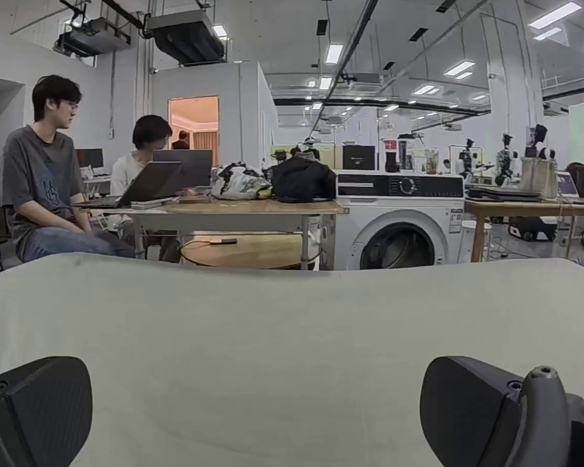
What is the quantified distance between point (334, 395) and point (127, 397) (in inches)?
10.76

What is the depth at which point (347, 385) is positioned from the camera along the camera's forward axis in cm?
39.0

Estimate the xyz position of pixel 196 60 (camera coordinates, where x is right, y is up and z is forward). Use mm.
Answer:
(-1862, 3506, 5164)

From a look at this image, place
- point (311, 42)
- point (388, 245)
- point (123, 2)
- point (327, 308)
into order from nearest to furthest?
1. point (327, 308)
2. point (388, 245)
3. point (123, 2)
4. point (311, 42)

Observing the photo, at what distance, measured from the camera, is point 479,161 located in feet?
18.451

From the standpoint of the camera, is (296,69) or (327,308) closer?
(327,308)

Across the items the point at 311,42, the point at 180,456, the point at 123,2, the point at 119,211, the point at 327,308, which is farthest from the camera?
the point at 311,42

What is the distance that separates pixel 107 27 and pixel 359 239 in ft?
18.179

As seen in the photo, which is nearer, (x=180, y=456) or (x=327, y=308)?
(x=180, y=456)

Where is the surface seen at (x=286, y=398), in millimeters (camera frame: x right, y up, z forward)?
(-2, -218, 360)

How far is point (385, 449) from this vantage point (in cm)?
27.2

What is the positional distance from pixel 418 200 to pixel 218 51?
5645 millimetres

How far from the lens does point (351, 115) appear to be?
25.420 ft

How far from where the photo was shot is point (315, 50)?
7.511m

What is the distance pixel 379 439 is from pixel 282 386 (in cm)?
15.3

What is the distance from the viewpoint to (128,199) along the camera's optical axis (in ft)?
3.073

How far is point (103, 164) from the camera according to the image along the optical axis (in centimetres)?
478.7

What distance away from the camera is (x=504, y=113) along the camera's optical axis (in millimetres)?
4969

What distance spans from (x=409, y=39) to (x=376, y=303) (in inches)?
377.62

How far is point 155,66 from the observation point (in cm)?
541.5

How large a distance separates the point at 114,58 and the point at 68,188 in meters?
5.369

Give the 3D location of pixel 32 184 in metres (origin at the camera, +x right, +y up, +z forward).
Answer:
(-1.103, 0.198, 0.943)

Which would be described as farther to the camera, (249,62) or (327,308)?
(249,62)
